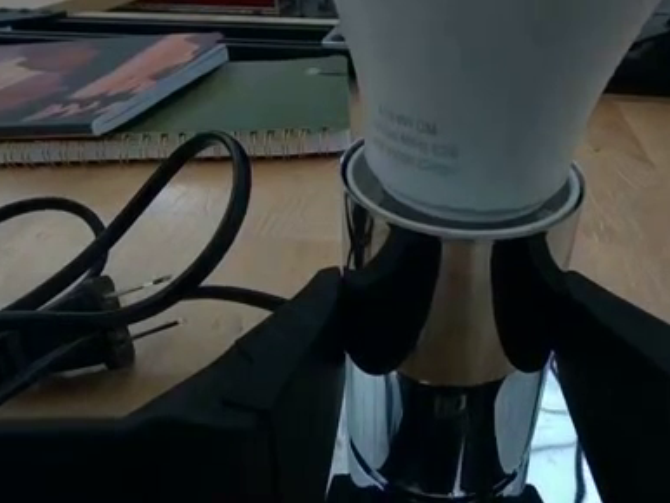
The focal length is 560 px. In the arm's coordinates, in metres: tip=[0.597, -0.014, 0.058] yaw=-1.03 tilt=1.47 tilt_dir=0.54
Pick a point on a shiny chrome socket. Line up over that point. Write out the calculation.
Shiny chrome socket: at (445, 307)
Spot straight below the gripper: (431, 491)
Offset right in the picture ≈ -0.002 m
Offset up in the picture ≈ -0.021 m, ignoring height (the point only appears above the landing spot because of the viewpoint)
Picture right, in the arm's axes = (cos(yaw), sin(yaw)) = (cos(-1.03), sin(-1.03)) = (0.515, -0.857)
Picture up, in the arm's axes = (-sin(yaw), cos(yaw)) = (0.857, 0.515)
Move = offset right × picture right + offset up × picture up = -0.002 × (0.515, -0.857) + (-0.021) × (0.857, 0.515) = (-0.019, -0.009) m
Target = tip + move = (0.597, -0.014) + (-0.019, -0.009) = (0.578, -0.023) m
Distance to move = √((-0.019)² + (-0.009)²) = 0.021 m
Lined up to begin with (within 0.02 m)? 0.021 ≥ 0.02, so no
